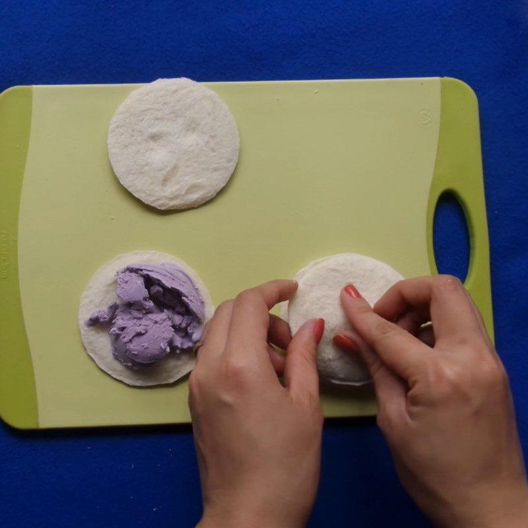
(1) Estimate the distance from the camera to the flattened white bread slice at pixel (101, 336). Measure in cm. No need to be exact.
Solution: 57
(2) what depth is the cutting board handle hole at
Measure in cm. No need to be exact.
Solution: 59
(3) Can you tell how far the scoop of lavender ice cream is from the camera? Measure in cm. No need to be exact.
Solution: 56
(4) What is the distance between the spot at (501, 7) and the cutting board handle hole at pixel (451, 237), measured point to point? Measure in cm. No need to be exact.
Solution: 18
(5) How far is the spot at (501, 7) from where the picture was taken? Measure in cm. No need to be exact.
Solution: 61
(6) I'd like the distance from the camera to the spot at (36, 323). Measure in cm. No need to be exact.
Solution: 58
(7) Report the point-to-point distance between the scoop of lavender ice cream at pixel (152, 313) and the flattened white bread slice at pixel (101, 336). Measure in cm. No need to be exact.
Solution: 4
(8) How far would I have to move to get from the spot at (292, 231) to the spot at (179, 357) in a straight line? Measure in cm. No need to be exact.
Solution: 12
